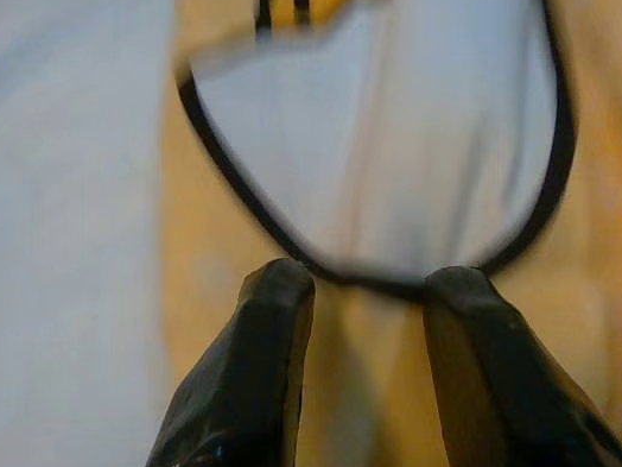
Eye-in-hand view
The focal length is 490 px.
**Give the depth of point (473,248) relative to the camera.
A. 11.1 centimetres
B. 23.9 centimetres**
A

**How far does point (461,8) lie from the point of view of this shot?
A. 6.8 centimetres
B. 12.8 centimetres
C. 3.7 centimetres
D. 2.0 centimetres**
B

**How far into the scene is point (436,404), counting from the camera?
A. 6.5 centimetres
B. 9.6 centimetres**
B

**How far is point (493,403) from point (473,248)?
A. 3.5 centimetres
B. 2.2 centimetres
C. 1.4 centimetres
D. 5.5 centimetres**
D

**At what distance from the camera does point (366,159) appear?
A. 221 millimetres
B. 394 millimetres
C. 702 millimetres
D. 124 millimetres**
D

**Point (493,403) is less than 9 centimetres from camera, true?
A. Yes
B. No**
A

